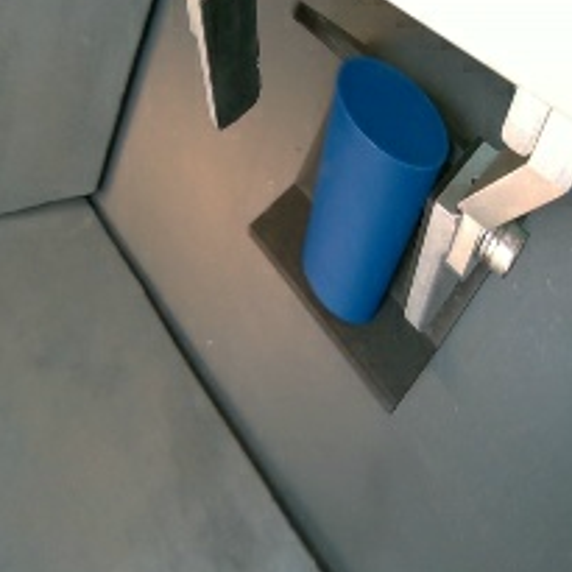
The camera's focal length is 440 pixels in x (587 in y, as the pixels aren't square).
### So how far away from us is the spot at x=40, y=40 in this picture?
34.7 cm

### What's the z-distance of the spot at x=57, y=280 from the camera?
38.9 cm

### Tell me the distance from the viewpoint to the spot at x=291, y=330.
30.9 cm

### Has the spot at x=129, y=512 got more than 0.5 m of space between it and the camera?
no

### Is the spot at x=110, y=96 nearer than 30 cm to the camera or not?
no

